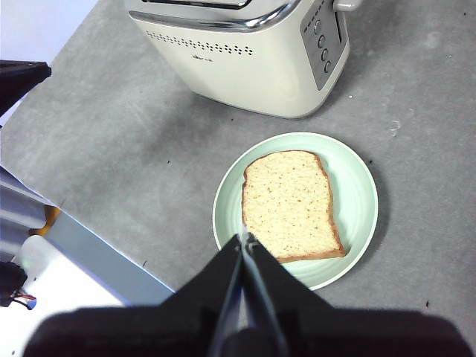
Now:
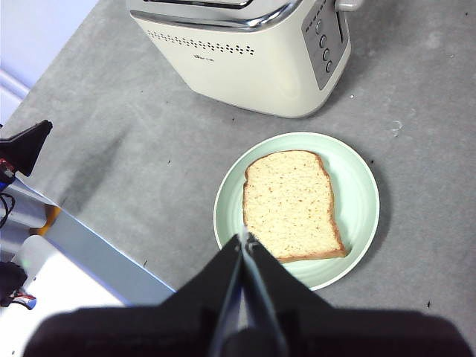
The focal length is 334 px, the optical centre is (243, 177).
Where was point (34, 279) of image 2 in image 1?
[34, 279]
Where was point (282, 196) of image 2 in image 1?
[281, 196]
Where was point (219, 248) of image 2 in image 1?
[219, 248]
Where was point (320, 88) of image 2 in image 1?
[319, 89]
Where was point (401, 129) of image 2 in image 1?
[400, 129]
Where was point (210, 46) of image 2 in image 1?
[208, 46]
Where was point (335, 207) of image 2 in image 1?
[333, 207]
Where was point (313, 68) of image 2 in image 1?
[312, 68]
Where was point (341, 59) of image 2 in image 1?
[340, 60]
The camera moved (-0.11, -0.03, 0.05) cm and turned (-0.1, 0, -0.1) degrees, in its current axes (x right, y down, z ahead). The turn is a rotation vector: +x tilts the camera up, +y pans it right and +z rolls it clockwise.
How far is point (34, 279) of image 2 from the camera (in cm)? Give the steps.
Same point in image 1: (34, 279)
Lens distortion: small
Without the rotation = (34, 279) rotated by (0.1, 0, 0.1) degrees = (34, 278)
Parallax in y = 278 − 279 = -1 px, too small to triangulate
Estimated depth ≈ 58.5 cm
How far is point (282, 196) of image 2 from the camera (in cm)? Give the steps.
Same point in image 1: (281, 196)
Lens distortion: small
Without the rotation = (281, 196) rotated by (0.1, 0, 0.1) degrees = (281, 195)
Parallax in x = 281 − 282 = -1 px, too small to triangulate
Estimated depth ≈ 41.3 cm
